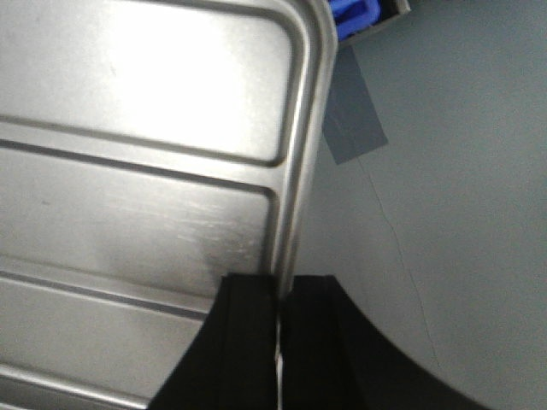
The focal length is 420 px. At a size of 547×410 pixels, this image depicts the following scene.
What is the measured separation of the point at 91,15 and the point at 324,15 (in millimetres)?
62

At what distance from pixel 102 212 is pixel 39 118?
31mm

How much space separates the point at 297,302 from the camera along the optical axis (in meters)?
0.098

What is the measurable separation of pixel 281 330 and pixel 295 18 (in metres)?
0.078

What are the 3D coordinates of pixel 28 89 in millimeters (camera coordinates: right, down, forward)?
(-66, -28, 116)

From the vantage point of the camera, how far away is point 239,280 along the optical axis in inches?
4.22

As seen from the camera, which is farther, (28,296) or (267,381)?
(28,296)

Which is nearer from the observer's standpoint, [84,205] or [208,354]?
[208,354]

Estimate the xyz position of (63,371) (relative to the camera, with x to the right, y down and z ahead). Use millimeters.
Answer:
(-68, 59, 140)

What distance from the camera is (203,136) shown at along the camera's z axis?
11.7 cm

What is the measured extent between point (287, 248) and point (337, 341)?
0.038m

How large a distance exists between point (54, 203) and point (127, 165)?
2.7cm

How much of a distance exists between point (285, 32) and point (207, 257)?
63 millimetres

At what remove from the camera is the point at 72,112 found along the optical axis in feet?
0.380

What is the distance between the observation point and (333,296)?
3.85 inches

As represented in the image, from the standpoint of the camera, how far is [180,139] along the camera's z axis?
11.8 cm

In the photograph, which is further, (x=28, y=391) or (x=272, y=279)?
(x=28, y=391)

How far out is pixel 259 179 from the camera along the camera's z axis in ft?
0.381

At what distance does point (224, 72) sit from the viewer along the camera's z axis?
0.113 meters

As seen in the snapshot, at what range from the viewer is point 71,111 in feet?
0.381

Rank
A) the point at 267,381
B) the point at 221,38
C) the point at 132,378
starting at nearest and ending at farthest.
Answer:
the point at 267,381 → the point at 221,38 → the point at 132,378

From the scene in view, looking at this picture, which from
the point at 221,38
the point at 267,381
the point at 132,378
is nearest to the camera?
the point at 267,381

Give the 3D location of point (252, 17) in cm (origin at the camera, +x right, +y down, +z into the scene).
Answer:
(-0.5, -4.4, 10.9)
